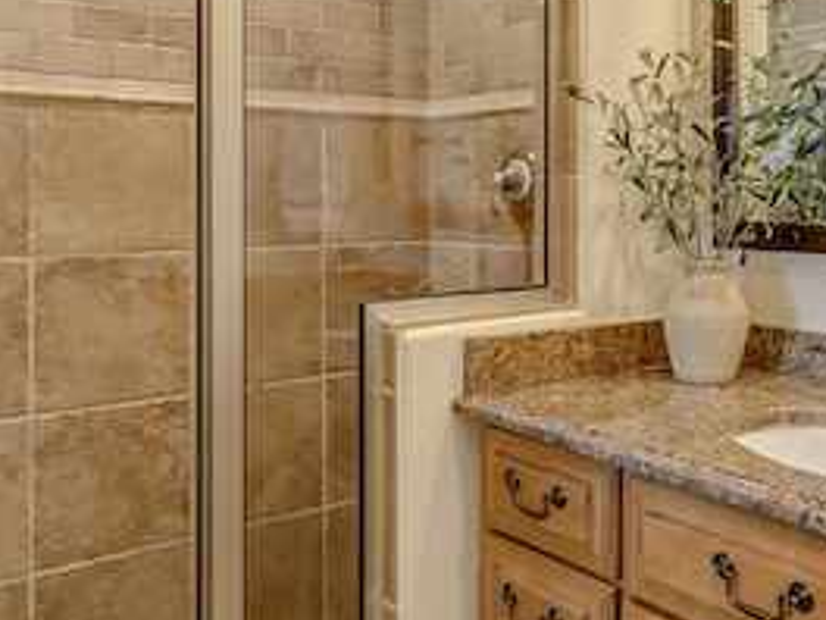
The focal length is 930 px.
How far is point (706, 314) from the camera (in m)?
1.529
